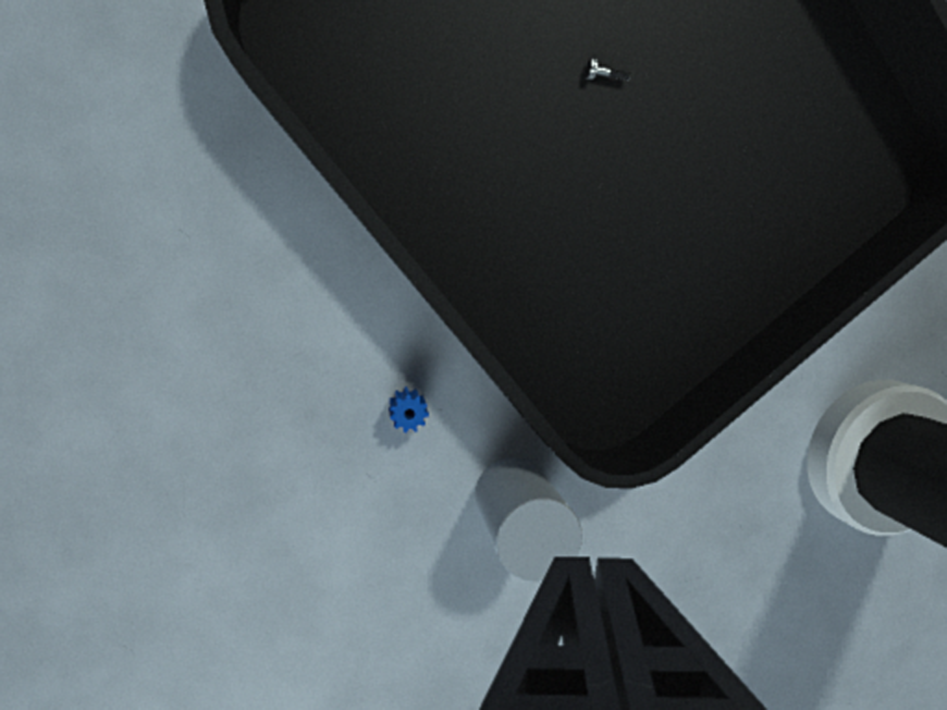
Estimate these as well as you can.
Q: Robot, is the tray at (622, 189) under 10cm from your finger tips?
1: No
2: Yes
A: 1
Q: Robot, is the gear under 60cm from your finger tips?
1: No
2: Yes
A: 2
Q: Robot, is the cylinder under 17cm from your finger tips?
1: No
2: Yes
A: 1
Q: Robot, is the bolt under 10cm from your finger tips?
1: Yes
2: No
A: 2
